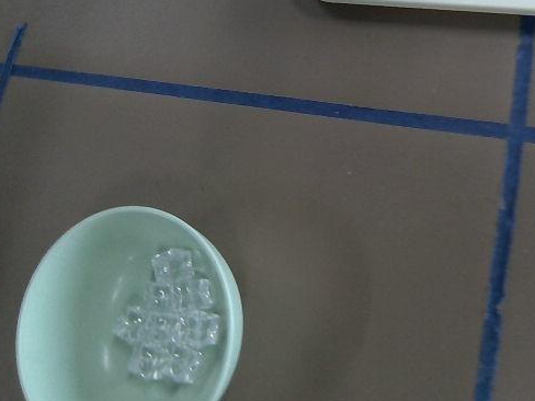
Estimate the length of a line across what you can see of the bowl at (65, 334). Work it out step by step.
Actual size ≈ 13.2 cm
Edges: (19, 313), (242, 313)
Size in pixels = 242 − 19 = 223 px
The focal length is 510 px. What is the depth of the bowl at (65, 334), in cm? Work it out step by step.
Distance from the camera = focal length × actual size / size in pixels = 510 × 13.2 / 223 = 30.2 cm
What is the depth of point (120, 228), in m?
0.31
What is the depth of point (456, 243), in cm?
30.1
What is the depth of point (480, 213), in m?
0.30
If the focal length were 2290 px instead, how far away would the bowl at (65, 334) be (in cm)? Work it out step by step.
Distance from the camera = focal length × actual size / size in pixels = 2290 × 13.2 / 223 = 135.6 cm
